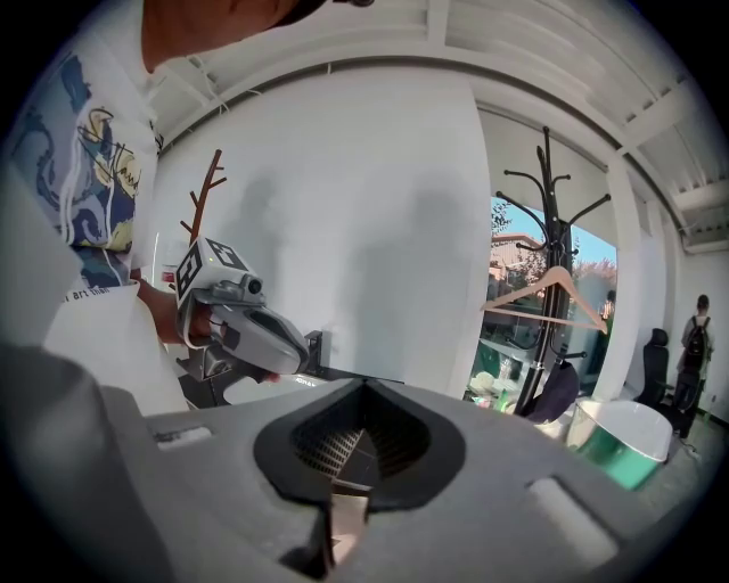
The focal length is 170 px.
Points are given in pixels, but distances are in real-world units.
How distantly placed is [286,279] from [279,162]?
2.245 ft

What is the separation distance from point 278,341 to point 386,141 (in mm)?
957

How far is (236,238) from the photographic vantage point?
836mm

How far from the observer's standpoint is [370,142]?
68.7 centimetres

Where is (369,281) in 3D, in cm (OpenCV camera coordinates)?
(2.0, -4.4, 71.1)

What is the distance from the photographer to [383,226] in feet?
2.271

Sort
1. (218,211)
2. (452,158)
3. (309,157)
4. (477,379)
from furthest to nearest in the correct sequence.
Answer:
1. (477,379)
2. (218,211)
3. (309,157)
4. (452,158)

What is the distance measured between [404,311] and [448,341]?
0.733 feet

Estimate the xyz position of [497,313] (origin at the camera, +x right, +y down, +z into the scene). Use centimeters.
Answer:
(77.8, 12.5, 86.3)

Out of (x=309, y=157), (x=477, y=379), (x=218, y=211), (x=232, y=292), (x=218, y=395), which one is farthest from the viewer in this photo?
(x=477, y=379)

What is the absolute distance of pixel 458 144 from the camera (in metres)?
0.614

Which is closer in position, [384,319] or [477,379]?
[384,319]

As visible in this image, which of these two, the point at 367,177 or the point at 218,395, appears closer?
the point at 218,395

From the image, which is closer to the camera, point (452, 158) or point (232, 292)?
point (232, 292)

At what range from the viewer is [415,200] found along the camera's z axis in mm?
664

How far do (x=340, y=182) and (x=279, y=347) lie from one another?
2.649 ft

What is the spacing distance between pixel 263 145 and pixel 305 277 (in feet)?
3.110

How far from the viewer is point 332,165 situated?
0.724m

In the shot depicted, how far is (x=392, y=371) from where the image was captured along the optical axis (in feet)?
2.320

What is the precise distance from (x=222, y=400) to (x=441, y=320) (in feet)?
2.759

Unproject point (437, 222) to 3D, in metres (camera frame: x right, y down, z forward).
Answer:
(0.302, -0.290, 0.652)

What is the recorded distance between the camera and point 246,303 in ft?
0.575

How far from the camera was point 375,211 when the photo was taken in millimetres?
696
